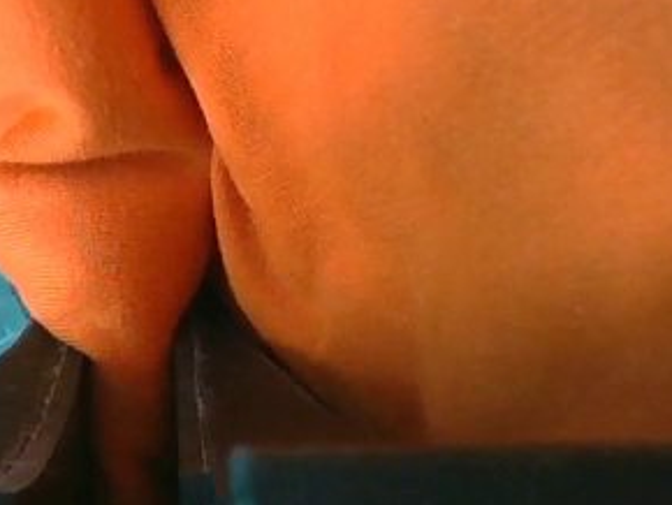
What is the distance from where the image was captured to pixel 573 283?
8.2 centimetres

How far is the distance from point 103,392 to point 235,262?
0.87 inches

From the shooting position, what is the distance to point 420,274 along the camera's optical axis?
0.310ft

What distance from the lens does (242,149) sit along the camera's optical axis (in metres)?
0.101

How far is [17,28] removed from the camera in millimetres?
91

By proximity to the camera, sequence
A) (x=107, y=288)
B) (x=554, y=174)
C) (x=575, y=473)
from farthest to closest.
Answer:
(x=107, y=288)
(x=554, y=174)
(x=575, y=473)

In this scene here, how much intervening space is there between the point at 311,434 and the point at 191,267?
0.116 feet

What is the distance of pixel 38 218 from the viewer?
0.330 ft

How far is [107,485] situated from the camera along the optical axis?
0.109 meters

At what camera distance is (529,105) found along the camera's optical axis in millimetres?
76

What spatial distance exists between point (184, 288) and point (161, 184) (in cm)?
1.5

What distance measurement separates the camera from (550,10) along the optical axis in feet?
0.232

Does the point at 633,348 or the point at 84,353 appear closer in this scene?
the point at 633,348

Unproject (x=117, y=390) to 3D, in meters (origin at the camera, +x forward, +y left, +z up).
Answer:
(0.108, 0.026, -0.016)

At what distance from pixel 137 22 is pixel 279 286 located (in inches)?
1.37

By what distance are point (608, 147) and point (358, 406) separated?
1.79 inches

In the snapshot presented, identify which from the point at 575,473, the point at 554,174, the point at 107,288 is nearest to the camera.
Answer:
the point at 575,473

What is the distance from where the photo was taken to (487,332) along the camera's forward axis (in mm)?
91

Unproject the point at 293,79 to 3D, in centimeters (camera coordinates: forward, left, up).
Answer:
(9.4, 0.5, 1.8)

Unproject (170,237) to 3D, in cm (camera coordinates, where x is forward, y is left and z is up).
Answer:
(10.6, 2.0, 0.2)

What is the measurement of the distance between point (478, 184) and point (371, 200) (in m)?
0.014
